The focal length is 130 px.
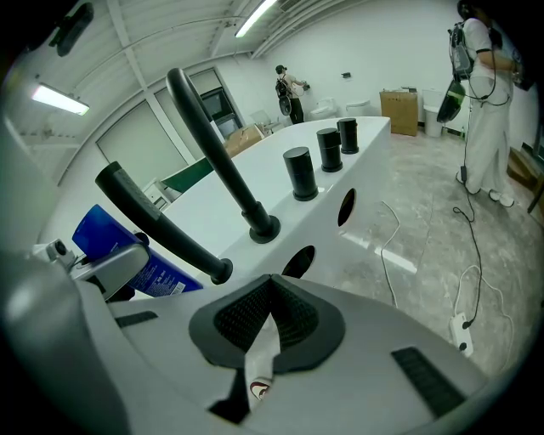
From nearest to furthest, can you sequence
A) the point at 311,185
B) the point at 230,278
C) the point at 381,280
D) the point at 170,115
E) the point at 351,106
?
the point at 230,278 → the point at 311,185 → the point at 381,280 → the point at 351,106 → the point at 170,115

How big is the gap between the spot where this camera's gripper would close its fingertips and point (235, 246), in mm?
121

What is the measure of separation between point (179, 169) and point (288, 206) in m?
3.523

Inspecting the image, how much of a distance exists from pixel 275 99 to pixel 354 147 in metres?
4.260

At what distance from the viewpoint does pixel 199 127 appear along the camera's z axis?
10.5 cm

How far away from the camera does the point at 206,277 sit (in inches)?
7.31

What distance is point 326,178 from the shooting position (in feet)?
0.826

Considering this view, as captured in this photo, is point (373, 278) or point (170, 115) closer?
point (373, 278)

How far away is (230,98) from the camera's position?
2.544 m

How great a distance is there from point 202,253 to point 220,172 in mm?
106

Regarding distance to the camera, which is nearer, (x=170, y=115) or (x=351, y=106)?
(x=351, y=106)

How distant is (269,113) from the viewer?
3.137 m

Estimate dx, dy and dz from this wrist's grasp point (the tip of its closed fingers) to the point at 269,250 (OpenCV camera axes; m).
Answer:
(0.002, 0.000, 0.079)

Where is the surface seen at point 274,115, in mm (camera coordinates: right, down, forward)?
(43, -2957, 3244)

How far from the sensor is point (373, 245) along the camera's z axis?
60.2 centimetres

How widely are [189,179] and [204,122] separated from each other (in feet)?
9.116

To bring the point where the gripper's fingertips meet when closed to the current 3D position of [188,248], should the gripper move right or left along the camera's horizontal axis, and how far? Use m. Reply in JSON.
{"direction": "left", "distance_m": 0.093}

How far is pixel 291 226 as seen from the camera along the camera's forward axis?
20.2 cm

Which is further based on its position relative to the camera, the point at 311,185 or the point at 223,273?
the point at 311,185

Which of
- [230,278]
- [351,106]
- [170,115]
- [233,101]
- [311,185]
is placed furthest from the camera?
[233,101]

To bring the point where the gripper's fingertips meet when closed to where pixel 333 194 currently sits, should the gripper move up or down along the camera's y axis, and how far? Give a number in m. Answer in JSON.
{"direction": "up", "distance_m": 0.093}

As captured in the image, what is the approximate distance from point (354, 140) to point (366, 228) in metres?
0.577

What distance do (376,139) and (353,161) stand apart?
200 millimetres

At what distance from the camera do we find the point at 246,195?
16.9cm

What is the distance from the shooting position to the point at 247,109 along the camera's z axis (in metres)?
2.803

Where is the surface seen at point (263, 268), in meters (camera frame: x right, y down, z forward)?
(-0.016, 0.082, 0.182)

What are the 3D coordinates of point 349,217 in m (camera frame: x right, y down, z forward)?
(0.240, 0.011, 0.367)
